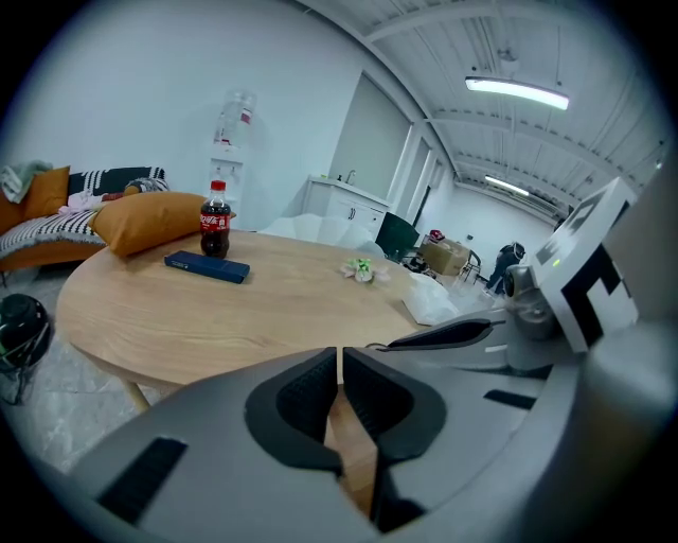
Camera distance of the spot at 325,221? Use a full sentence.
The spot at 325,221 appears at a camera distance of 129.1 cm.
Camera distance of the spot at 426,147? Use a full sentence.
The spot at 426,147 appears at a camera distance of 272.2 cm.
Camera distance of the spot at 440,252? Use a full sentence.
The spot at 440,252 appears at a camera distance of 268.6 cm.
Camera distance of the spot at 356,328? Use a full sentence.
The spot at 356,328 appears at a camera distance of 25.0 cm.
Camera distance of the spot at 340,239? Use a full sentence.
The spot at 340,239 appears at a camera distance of 123.9 cm.
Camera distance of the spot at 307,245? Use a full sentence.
The spot at 307,245 appears at a camera distance of 53.4 cm.
